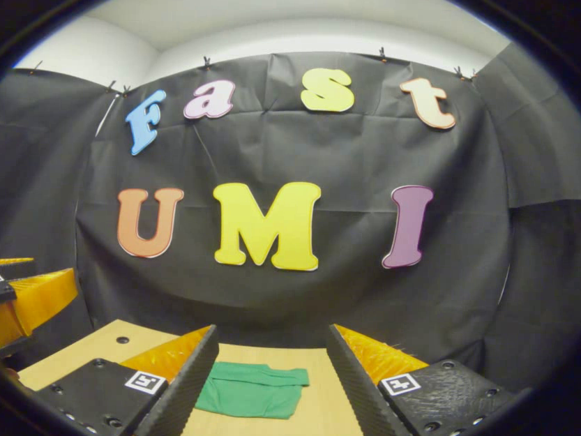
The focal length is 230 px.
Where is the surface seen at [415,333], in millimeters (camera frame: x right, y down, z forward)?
(483, 475, 633)

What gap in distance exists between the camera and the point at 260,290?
70.2 centimetres

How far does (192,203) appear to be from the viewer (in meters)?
0.75

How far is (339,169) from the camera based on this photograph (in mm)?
732

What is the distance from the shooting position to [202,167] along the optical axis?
76.7 cm

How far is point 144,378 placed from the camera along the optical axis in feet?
0.17

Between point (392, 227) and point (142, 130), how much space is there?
3.773ft

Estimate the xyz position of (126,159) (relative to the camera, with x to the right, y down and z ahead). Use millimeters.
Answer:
(-730, -322, 779)

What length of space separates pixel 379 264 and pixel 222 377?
2.075 feet

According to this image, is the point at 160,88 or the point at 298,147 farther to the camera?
the point at 160,88

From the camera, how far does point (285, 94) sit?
31.21 inches

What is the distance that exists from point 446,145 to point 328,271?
742mm

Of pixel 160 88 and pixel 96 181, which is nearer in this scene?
pixel 96 181

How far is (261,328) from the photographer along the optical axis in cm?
70.1

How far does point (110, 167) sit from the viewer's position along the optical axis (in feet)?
2.51

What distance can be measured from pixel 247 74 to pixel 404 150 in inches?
30.82

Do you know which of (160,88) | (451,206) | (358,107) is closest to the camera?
(451,206)

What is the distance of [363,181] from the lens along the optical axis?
2.359ft

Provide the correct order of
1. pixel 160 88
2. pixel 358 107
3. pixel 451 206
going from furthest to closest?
pixel 160 88, pixel 358 107, pixel 451 206

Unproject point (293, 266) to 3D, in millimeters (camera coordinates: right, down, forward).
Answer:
(12, 176, 698)

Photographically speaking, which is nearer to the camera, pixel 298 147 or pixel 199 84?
pixel 298 147

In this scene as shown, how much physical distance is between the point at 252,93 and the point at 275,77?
140 millimetres

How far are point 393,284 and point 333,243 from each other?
27.7 centimetres
